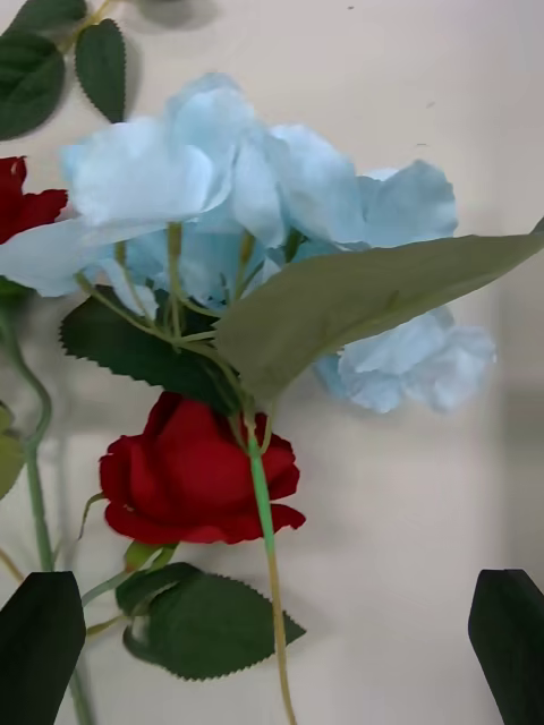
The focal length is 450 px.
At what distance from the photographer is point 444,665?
0.214 m

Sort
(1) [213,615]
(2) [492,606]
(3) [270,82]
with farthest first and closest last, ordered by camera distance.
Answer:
(3) [270,82], (1) [213,615], (2) [492,606]

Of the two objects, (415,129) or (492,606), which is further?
(415,129)

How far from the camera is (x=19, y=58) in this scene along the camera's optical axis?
0.811ft

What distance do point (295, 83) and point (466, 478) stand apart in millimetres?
222

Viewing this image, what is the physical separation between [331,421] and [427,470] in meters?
0.052

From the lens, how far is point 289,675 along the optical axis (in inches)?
8.83

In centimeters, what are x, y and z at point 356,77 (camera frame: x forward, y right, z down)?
(23.0, 4.7, -14.9)

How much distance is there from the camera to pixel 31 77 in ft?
0.813

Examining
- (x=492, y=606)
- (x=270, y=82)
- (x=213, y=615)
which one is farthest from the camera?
(x=270, y=82)

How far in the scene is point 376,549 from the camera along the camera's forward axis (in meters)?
0.220

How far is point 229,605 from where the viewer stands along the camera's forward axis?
8.04 inches

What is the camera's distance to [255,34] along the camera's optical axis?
238mm

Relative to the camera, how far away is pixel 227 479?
0.189 metres

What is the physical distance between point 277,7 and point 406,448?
0.797ft

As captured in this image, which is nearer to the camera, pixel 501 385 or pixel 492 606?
pixel 492 606

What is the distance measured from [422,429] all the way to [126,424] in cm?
15.4

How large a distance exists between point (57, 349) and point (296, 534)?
0.164 metres

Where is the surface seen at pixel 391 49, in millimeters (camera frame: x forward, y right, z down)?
(228, 65, -163)

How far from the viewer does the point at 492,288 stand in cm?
21.7

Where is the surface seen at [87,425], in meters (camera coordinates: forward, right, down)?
(0.244, -0.098, 0.034)

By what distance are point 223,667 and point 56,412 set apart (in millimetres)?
155
